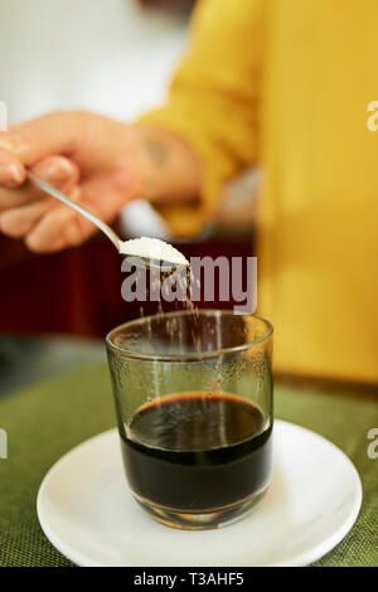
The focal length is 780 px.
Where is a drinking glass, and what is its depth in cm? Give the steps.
Pixel: (194, 413)
Edge pixels: (187, 310), (204, 527)
Apparent size = sqrt((204 - 187)^2 + (527 - 310)^2) = 218 px
Real size ≈ 9.7 cm
Distance from the camera = focal length * real size / apparent size = 780 * 9.7 / 218 = 34.7 cm
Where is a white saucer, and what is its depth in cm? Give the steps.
Pixel: (253, 539)
Edge pixels: (39, 517), (359, 504)
Apparent size = sqrt((359 - 39)^2 + (517 - 504)^2) = 320 px
Real size ≈ 13.9 cm
Distance from the camera = focal length * real size / apparent size = 780 * 13.9 / 320 = 33.9 cm
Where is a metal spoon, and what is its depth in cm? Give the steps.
Pixel: (103, 228)
Edge pixels: (28, 174), (170, 270)
Apparent size = sqrt((170 - 28)^2 + (270 - 174)^2) = 171 px
Real size ≈ 8.7 cm
Distance from the camera = focal length * real size / apparent size = 780 * 8.7 / 171 = 39.7 cm
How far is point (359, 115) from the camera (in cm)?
58.0
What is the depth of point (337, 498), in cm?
34.5
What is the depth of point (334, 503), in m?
0.342
